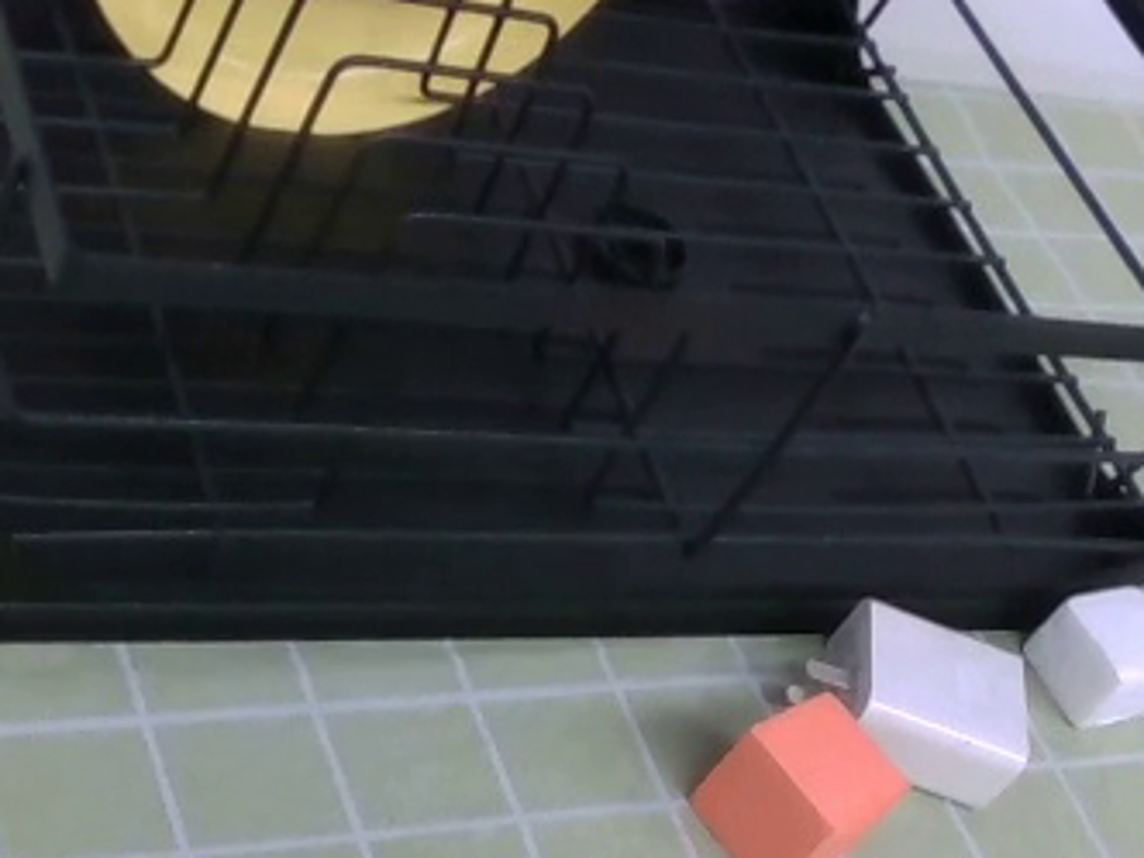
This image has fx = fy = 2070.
Query: Can you estimate how wide the orange cube actually is? Use cm. No need to be exact. Write numbers in words.
Result: Five centimetres.
Query: Okay, the rack versus the orange cube: which one's closer to the camera?
Result: The orange cube.
Query: Compute the norm of the vector from the rack at (508, 391) to the orange cube at (801, 790). Use cm. No need to be exact. Write numbers in words.
Result: Seventeen centimetres.
